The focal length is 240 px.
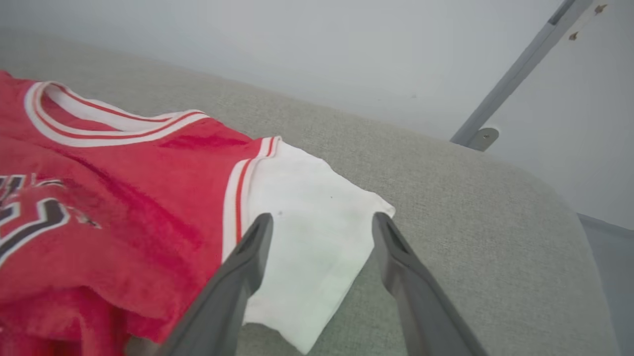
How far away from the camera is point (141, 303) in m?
0.13

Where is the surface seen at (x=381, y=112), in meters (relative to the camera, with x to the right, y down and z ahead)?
(0.122, -0.121, 0.450)

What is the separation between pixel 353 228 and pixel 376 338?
0.254ft

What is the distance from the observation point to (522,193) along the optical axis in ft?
0.91

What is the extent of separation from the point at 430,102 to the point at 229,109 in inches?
13.01

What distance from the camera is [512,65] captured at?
35.1cm

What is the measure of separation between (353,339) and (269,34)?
0.40m

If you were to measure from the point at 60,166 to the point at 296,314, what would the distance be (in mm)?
193

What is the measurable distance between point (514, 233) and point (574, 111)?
356 mm

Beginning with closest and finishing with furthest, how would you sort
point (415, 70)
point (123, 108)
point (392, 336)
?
point (392, 336)
point (123, 108)
point (415, 70)

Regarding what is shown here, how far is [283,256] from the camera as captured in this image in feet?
0.57

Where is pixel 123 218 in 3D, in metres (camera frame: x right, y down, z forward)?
(-0.126, 0.026, 0.158)

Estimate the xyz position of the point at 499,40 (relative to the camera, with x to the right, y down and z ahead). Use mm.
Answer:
(249, -187, 319)

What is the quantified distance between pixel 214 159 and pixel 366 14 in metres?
0.28

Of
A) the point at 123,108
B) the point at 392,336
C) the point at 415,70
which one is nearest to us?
the point at 392,336

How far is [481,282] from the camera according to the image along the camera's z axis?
20.5 centimetres

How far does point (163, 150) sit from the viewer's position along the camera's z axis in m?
0.20

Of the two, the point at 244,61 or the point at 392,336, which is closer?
the point at 392,336

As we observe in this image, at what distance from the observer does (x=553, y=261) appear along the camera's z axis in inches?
9.16

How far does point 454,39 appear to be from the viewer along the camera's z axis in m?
0.33

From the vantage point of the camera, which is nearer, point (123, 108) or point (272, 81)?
point (123, 108)

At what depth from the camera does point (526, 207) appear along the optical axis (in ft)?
0.87

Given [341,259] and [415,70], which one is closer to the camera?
[341,259]
